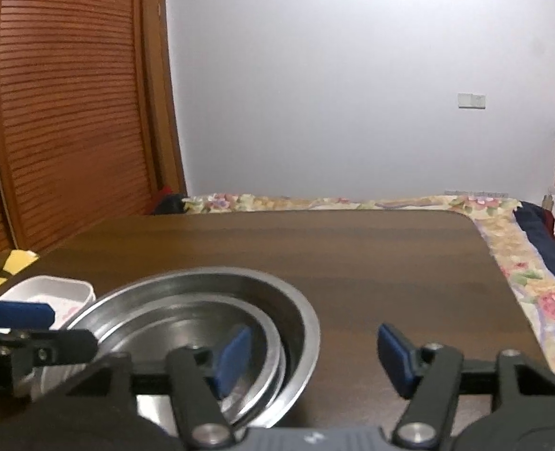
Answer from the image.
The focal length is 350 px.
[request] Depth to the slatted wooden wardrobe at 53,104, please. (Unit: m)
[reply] Depth: 0.899 m.
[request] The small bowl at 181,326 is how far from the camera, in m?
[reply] Estimated at 0.213 m.
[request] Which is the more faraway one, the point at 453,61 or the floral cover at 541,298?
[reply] Looks like the point at 453,61.
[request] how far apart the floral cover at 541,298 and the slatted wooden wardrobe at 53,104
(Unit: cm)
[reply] My estimate is 145.1 cm.
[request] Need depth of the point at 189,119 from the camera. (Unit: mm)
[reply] The point at 189,119 sits about 2358 mm away.
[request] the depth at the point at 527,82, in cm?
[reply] Estimated at 155.7 cm.
